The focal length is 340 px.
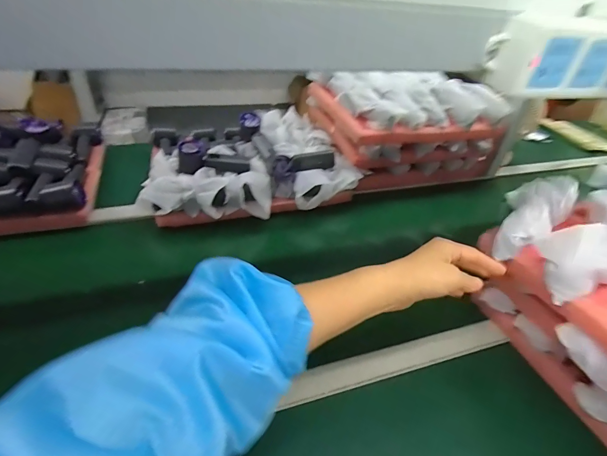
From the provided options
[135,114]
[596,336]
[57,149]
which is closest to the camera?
[596,336]

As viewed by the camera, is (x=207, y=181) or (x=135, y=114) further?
(x=135, y=114)

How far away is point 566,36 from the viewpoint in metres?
0.24

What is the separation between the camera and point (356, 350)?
0.51 meters

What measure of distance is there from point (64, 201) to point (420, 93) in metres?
0.83

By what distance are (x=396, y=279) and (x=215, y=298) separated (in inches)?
6.85

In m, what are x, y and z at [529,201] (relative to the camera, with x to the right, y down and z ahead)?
(0.326, -0.039, 0.494)

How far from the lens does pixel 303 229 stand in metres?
0.81

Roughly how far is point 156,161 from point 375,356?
0.60 meters

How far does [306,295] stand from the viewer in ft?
0.98

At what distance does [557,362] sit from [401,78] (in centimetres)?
73.9

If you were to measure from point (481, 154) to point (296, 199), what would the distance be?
1.803 feet

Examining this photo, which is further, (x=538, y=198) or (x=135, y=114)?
(x=135, y=114)

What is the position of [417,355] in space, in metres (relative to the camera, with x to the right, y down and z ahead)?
(0.174, 0.195, 0.525)

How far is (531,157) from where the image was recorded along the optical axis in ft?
4.02

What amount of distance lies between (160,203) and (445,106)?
71.6 cm

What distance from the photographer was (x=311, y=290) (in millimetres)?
302

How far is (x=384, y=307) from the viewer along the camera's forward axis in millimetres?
335

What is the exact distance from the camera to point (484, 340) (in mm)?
544

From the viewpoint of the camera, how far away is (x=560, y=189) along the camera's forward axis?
1.654 feet

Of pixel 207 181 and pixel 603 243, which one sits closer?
pixel 603 243

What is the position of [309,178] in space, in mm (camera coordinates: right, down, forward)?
(14, -109, 757)

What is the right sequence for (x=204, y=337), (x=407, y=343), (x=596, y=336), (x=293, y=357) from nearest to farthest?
(x=204, y=337)
(x=293, y=357)
(x=596, y=336)
(x=407, y=343)
